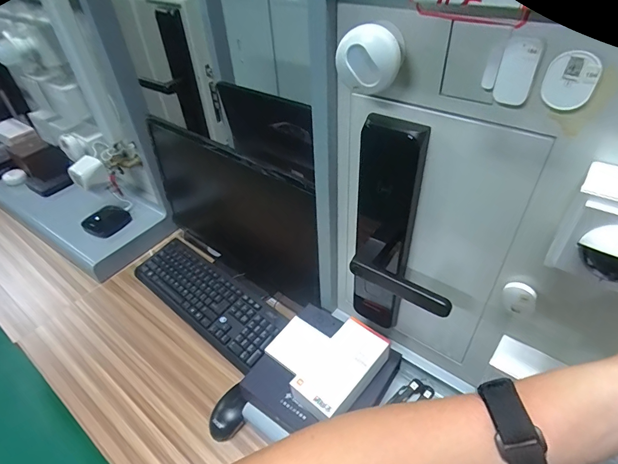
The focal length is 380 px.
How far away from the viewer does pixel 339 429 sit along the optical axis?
251 millimetres

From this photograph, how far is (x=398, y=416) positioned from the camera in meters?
0.253

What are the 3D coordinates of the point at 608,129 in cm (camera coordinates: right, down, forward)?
(25.5, -8.7, 32.0)

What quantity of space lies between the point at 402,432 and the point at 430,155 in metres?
0.308

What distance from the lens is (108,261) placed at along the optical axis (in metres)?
0.997

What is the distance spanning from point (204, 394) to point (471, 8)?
2.861 ft

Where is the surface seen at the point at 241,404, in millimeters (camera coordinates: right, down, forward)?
(-122, 312, 679)

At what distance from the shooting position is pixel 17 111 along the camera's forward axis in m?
1.601

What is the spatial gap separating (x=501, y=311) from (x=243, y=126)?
84.9cm

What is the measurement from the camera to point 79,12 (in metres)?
0.746

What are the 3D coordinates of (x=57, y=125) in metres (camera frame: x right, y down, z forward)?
(-0.848, -0.360, 1.268)

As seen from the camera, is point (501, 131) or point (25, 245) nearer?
point (501, 131)

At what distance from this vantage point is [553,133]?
34.6 cm

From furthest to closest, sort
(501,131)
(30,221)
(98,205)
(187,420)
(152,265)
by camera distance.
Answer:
(30,221) > (98,205) > (152,265) > (187,420) > (501,131)

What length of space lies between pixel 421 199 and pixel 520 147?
14.4 cm

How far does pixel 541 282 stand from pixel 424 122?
9.05 inches

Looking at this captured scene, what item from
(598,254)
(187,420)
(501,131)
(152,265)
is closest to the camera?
(598,254)

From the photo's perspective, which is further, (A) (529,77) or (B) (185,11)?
(B) (185,11)

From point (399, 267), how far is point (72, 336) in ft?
2.566

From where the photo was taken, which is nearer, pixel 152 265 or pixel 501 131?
pixel 501 131

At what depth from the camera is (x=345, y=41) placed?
0.366 m

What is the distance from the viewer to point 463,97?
14.94 inches

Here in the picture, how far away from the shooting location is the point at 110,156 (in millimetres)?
1020
